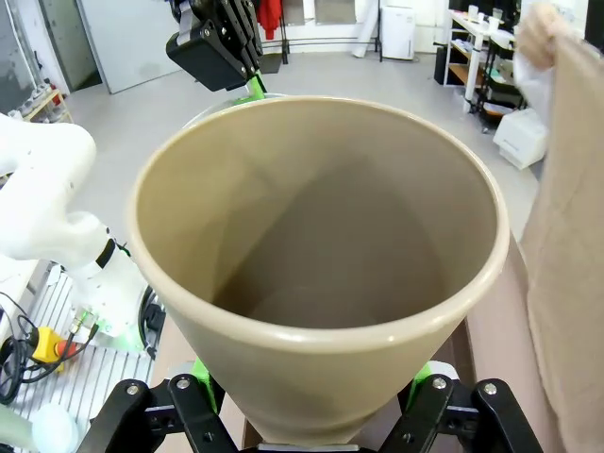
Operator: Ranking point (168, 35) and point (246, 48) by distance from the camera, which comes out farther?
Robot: My answer is point (168, 35).
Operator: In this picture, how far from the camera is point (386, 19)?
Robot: It's 2.88m away.
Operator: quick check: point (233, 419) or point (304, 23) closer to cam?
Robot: Pretty sure it's point (233, 419).
